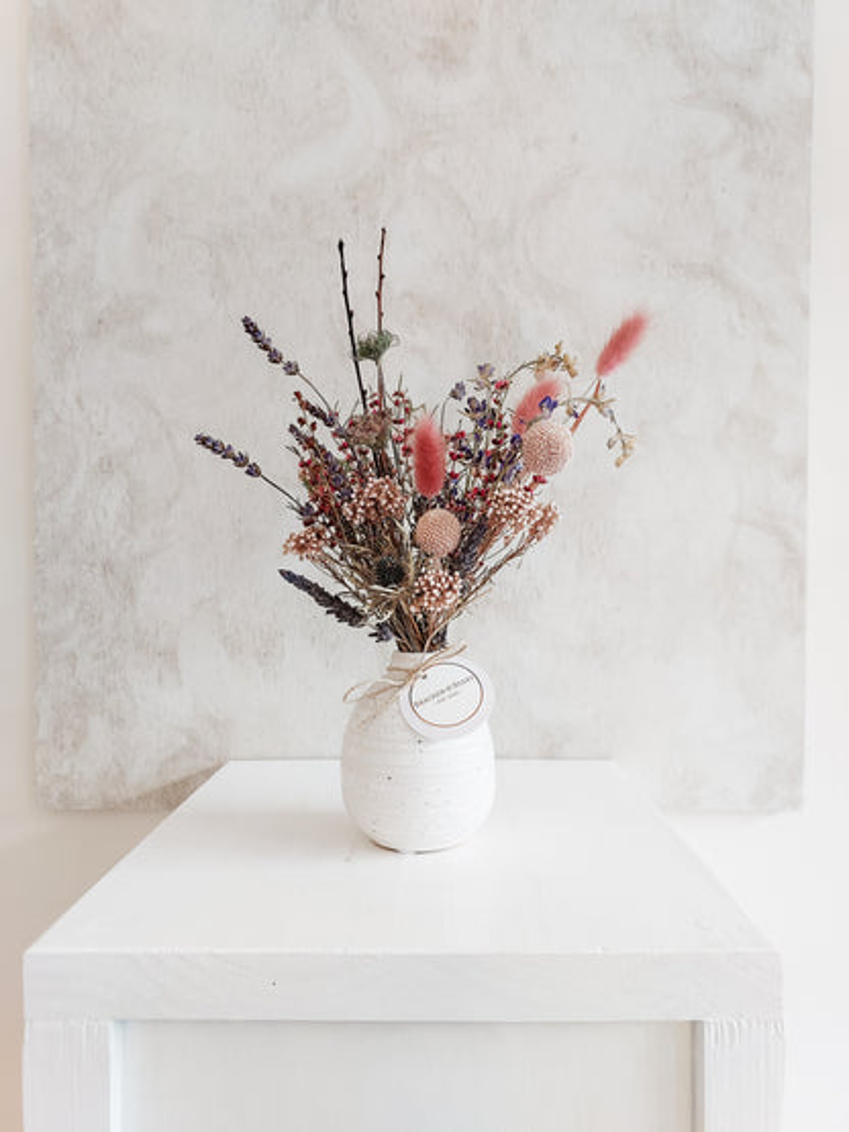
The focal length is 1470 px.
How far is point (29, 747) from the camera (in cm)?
101.8
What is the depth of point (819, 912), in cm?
100.7
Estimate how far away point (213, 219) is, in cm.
98.5
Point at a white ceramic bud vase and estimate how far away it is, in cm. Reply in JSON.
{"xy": [413, 774], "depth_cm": 78.3}
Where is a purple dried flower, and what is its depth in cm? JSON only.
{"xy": [325, 598], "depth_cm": 81.8}
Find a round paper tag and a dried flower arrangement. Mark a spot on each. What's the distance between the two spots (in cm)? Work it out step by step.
Round paper tag: at (447, 698), depth ≈ 79.2 cm
Dried flower arrangement: at (429, 478), depth ≈ 76.2 cm
Offset across the image ≈ 11.7 cm
Depth offset = 79.2 − 76.2 = 3.0 cm
Total distance = √(offset across the image² + depth offset²) = √(11.7² + 3.0²) = 12.1 cm
